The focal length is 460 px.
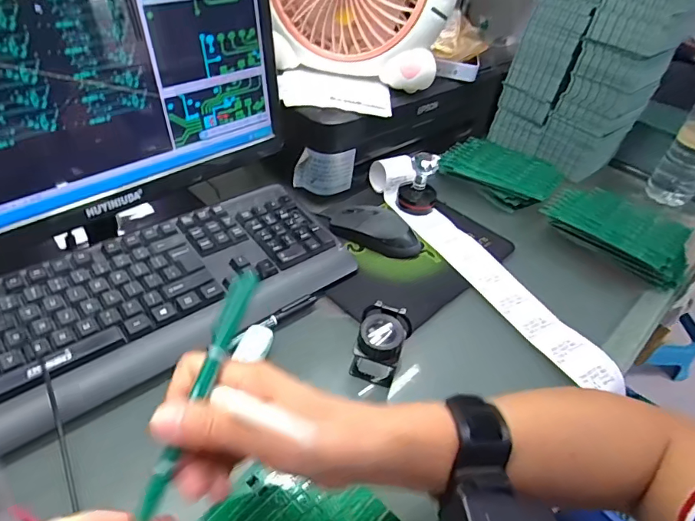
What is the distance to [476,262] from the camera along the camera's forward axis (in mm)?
557

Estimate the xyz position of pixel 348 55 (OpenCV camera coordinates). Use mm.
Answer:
(1, -269, 598)

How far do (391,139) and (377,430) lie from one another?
478mm

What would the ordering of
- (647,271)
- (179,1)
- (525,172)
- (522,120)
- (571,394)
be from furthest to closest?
(522,120)
(525,172)
(647,271)
(179,1)
(571,394)

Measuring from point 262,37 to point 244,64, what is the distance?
0.04 meters

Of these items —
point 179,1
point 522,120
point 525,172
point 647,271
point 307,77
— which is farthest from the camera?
point 522,120

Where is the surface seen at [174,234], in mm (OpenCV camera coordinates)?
(-184, -28, 483)

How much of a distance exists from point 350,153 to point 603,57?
0.40 m

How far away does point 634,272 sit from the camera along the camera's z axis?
55.4 centimetres

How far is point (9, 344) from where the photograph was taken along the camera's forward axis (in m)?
0.37

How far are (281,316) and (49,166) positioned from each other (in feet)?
1.42

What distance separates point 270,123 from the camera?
0.56 meters

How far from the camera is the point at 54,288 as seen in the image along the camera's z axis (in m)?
0.41

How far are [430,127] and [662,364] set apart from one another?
3.620 feet

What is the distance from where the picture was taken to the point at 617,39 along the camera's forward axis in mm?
635

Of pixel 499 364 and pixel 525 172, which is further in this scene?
pixel 525 172

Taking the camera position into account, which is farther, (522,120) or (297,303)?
(522,120)

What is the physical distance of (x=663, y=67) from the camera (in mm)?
666

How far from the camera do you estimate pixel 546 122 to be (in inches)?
29.21

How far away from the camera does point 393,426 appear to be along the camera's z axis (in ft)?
0.85

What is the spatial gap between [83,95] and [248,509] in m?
0.37

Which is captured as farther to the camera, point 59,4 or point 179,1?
point 179,1

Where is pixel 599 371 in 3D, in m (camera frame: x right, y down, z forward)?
(0.244, 0.108, 0.447)
